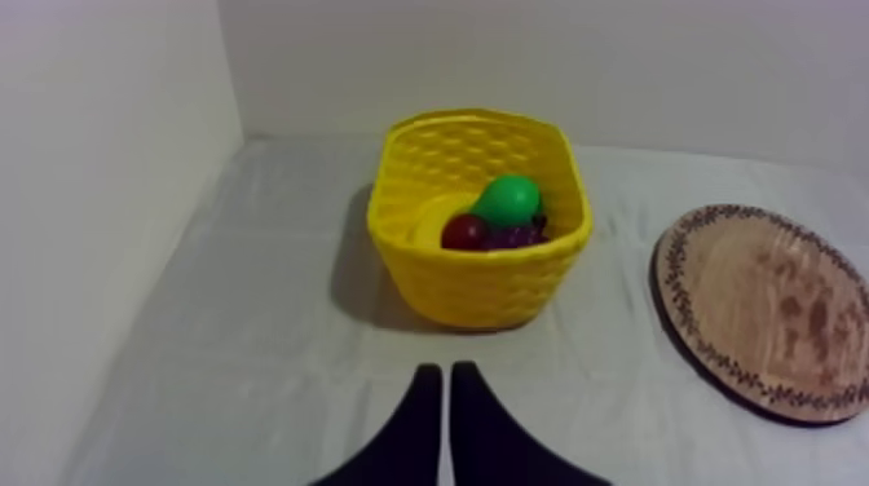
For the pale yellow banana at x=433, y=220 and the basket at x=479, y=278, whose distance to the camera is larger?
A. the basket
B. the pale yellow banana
B
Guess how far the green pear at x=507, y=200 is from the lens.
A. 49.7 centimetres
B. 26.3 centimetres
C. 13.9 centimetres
A
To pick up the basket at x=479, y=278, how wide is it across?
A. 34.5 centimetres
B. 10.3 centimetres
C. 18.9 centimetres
C
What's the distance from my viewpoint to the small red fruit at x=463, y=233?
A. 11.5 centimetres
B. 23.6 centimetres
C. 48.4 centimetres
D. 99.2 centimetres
C
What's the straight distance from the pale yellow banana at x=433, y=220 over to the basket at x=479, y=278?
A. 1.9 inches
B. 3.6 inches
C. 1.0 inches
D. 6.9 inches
D
